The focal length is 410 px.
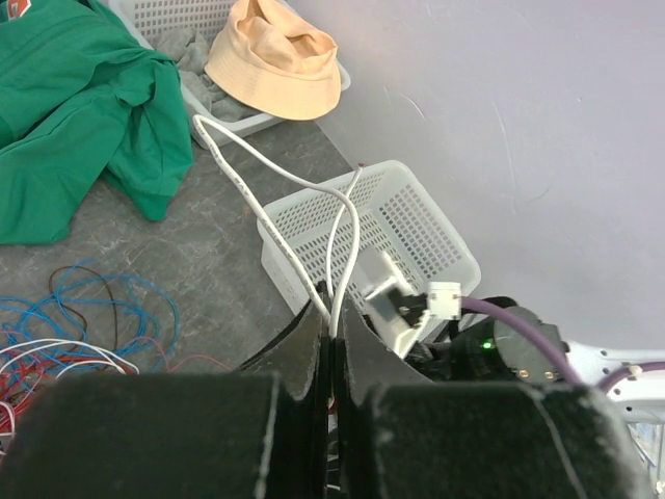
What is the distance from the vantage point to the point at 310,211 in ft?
2.05

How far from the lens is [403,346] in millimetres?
264

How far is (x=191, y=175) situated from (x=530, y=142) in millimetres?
533

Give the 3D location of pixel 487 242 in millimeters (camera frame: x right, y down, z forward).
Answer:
(281, -16, 763)

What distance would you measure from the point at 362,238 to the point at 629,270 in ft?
1.41

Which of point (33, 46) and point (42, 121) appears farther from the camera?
point (42, 121)

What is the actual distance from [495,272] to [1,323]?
0.75 m

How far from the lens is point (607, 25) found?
52.5 centimetres

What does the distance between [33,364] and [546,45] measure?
75.3 cm

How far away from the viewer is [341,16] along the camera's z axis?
0.75 metres

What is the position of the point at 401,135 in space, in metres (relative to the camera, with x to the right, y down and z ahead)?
(0.121, -0.221, 0.779)

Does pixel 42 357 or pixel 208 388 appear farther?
pixel 42 357

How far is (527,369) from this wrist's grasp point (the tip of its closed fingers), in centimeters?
17.6

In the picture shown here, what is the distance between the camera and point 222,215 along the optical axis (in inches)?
24.28

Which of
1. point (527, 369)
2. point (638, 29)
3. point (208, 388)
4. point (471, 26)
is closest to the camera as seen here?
point (208, 388)

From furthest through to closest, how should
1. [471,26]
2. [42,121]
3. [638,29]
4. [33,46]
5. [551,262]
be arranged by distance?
[551,262] → [471,26] → [638,29] → [42,121] → [33,46]

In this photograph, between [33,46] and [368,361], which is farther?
[33,46]

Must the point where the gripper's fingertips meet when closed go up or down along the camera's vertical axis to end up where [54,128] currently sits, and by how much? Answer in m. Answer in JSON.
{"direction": "up", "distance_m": 0.151}

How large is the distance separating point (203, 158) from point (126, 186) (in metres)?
0.15

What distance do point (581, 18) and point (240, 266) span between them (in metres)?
0.58

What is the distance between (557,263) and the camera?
69.8cm

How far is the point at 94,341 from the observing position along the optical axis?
45.5cm

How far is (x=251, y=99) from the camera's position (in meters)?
0.61

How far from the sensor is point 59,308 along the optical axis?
45.2cm

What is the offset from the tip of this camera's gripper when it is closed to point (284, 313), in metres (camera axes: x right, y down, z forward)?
(-0.077, 0.072, 0.446)

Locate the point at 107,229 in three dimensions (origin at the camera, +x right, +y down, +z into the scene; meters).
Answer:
(-0.296, -0.028, 0.519)

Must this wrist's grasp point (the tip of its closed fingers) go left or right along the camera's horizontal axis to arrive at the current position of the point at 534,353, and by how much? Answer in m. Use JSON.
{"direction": "right", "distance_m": 0.131}
